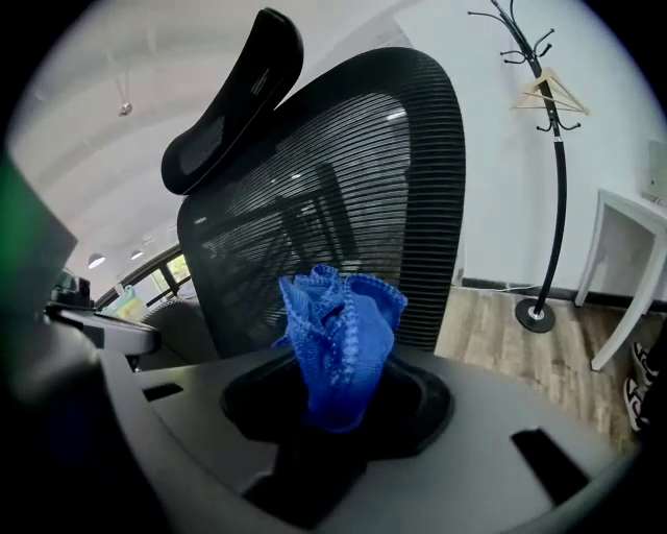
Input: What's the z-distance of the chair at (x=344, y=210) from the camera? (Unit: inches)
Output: Approx. 5.5 inches.
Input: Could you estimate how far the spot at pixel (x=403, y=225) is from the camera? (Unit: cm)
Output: Approx. 12.9 centimetres.
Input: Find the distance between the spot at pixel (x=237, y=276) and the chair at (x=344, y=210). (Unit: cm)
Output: Approx. 21.1 centimetres.
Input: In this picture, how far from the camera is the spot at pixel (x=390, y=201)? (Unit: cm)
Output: Approx. 13.2 centimetres.
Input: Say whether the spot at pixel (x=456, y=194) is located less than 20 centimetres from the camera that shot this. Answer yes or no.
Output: Yes.
